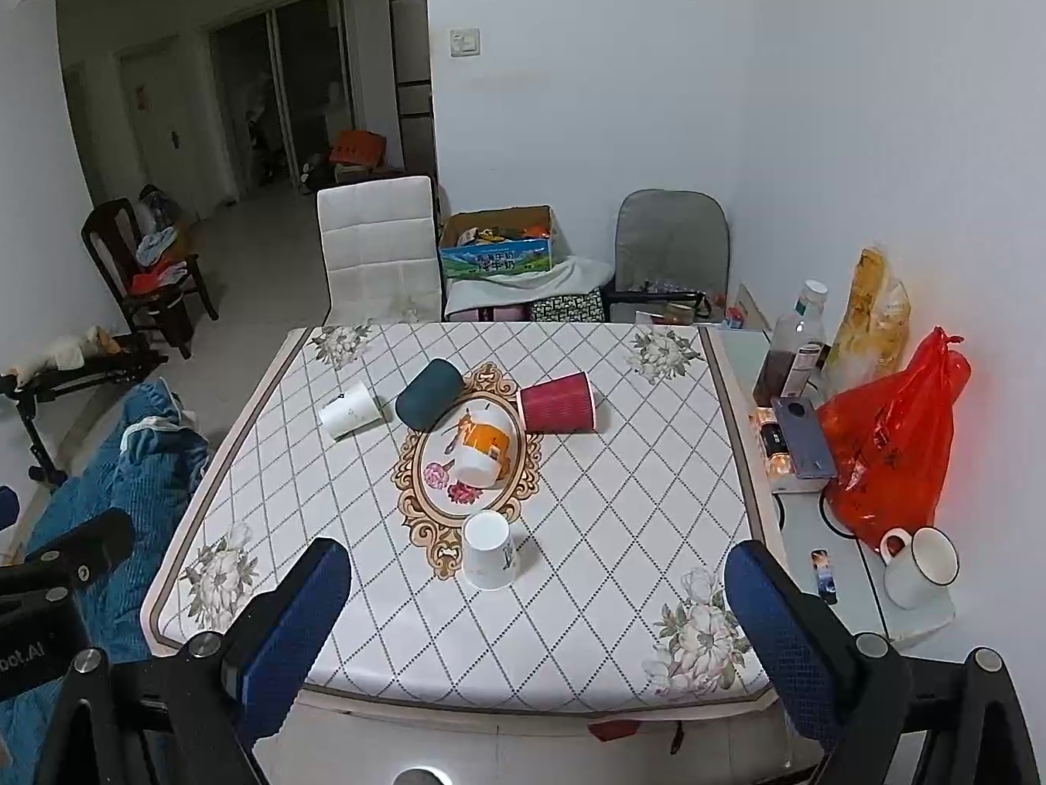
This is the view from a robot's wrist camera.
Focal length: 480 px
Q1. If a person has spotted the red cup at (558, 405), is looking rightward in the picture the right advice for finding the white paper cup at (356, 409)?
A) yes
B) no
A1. B

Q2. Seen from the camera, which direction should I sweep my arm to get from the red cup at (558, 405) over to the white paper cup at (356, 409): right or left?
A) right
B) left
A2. B

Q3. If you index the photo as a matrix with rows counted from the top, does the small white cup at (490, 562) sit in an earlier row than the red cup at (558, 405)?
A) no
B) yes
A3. A

